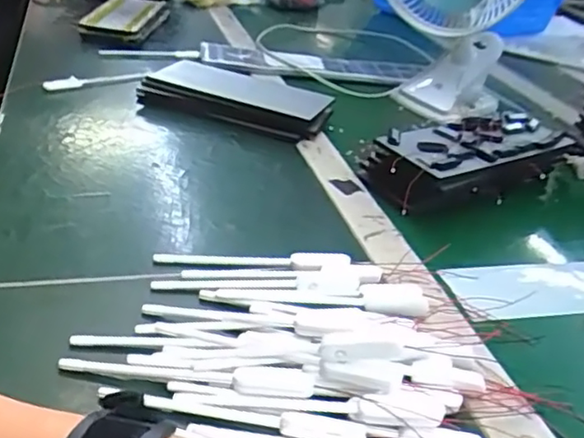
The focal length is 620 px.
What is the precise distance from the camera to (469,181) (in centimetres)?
55.4

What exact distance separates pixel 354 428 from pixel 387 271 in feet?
0.50

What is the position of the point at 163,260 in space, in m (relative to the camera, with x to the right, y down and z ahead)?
(-0.093, 0.030, 0.447)

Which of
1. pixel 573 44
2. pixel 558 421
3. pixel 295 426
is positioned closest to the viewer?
pixel 295 426

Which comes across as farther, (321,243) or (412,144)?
(412,144)

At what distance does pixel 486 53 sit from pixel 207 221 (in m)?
0.47

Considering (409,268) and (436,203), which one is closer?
(409,268)

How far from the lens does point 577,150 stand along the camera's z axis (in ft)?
2.17

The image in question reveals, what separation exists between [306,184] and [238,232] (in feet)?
0.38

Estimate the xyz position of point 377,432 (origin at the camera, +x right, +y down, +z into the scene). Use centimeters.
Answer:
(4.5, 11.3, 33.1)

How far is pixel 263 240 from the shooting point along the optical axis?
0.48m

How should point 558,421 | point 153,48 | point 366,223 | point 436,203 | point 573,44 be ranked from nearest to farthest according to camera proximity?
point 558,421, point 366,223, point 436,203, point 153,48, point 573,44

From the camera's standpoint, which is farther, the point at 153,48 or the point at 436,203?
the point at 153,48

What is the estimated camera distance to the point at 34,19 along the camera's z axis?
3.164 feet

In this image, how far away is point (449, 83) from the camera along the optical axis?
779mm

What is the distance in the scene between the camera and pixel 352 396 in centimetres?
34.1

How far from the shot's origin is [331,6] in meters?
1.36

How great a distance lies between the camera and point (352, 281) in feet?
1.46

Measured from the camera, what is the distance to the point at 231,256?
45.6 centimetres

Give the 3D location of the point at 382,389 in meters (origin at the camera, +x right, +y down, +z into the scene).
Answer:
(0.049, 0.093, 0.340)

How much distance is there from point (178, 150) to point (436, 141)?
9.59 inches

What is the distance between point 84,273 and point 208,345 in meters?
0.12

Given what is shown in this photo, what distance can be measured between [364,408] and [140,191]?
0.942 ft
